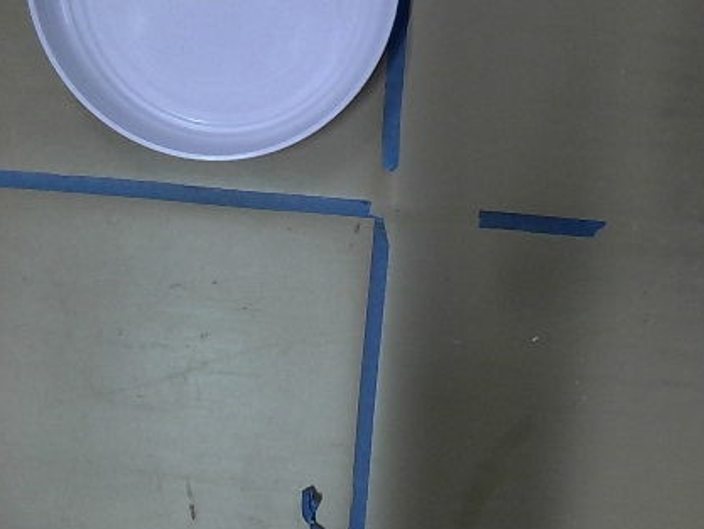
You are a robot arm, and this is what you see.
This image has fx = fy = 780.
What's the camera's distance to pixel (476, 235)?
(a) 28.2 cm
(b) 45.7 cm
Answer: b
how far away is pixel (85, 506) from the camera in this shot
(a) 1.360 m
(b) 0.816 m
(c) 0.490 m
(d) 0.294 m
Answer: c
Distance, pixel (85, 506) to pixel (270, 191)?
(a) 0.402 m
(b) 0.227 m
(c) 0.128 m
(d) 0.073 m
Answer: b
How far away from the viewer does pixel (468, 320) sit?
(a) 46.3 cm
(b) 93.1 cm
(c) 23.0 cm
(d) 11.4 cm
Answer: a
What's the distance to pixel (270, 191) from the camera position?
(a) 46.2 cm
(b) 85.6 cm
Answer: a
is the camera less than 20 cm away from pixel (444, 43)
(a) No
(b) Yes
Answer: a
